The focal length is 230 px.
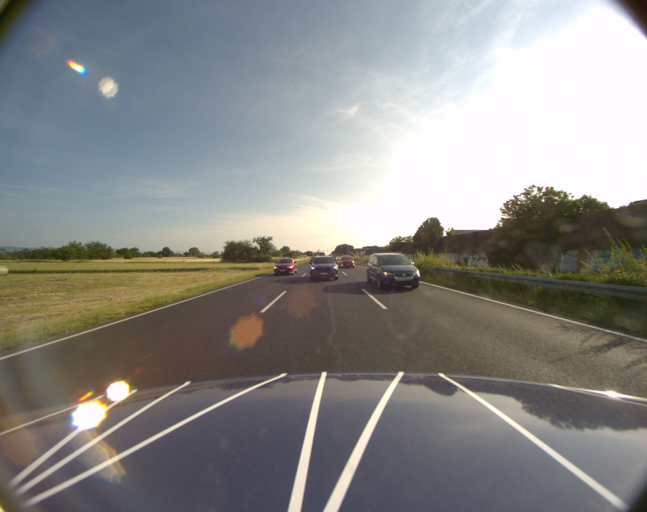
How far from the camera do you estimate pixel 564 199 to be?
26311 mm

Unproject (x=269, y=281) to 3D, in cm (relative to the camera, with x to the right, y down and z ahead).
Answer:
(-391, 163, 1621)

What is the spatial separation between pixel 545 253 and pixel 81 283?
177ft

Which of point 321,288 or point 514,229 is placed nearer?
point 321,288

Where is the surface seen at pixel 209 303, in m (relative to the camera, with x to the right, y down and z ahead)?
(-4.47, 1.75, 8.82)

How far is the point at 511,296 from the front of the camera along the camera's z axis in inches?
307

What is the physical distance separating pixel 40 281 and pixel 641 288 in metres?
41.8

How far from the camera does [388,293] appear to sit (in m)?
9.83

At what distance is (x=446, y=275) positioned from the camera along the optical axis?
1366cm

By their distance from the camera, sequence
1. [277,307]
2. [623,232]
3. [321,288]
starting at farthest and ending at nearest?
[623,232], [321,288], [277,307]

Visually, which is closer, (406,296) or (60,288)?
(406,296)

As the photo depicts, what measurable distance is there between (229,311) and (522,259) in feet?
130

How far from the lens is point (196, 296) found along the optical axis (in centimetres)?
1045

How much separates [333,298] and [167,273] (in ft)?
115

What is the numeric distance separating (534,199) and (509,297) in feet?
103

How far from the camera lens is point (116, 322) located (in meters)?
6.45

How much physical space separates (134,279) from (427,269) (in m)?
29.9

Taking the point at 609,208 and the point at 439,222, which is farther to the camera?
the point at 439,222

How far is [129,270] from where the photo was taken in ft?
119

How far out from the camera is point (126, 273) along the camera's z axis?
110ft

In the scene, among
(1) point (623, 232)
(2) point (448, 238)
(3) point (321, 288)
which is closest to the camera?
(3) point (321, 288)

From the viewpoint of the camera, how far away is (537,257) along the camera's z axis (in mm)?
31637

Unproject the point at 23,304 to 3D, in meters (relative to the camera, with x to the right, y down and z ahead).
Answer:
(-16.40, 2.48, 12.37)
